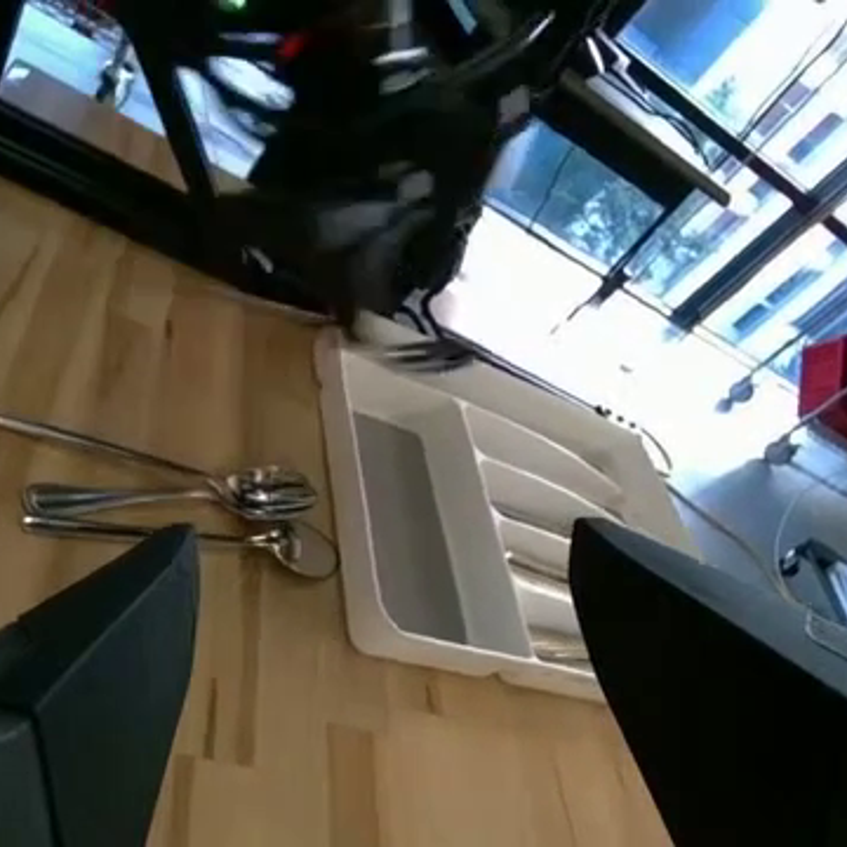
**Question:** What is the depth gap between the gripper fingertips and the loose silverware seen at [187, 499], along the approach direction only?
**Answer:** 32.8 centimetres

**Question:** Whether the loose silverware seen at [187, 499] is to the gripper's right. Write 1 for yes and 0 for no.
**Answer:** 0

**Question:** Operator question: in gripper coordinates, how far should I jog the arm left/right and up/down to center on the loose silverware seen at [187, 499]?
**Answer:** left: 9.5 centimetres, down: 15.2 centimetres

